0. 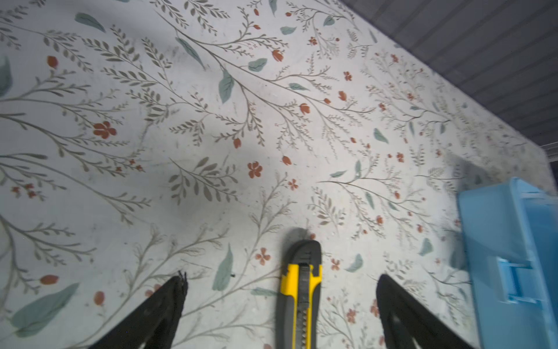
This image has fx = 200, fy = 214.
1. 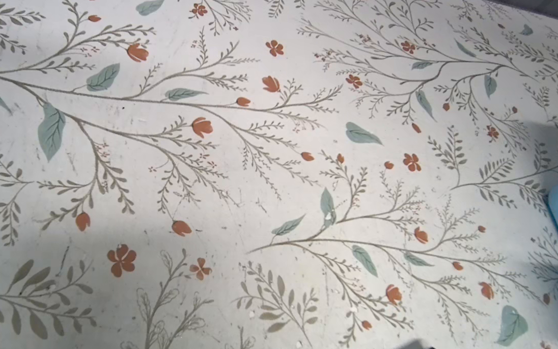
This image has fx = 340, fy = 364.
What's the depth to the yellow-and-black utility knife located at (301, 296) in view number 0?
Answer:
It's about 0.173m away.
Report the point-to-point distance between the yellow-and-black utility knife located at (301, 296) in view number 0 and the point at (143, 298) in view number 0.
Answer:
0.124m
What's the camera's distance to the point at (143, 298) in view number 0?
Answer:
0.144m from the camera.
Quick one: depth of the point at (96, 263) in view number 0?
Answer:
About 0.139m from the camera.
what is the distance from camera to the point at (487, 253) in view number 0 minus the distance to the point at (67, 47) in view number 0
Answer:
Roughly 0.118m farther from the camera.
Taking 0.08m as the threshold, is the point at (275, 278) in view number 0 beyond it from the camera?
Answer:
yes
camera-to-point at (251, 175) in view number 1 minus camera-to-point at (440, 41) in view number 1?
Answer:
I'd say -0.170m.
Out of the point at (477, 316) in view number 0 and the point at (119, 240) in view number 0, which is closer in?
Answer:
Closer: the point at (119, 240) in view number 0
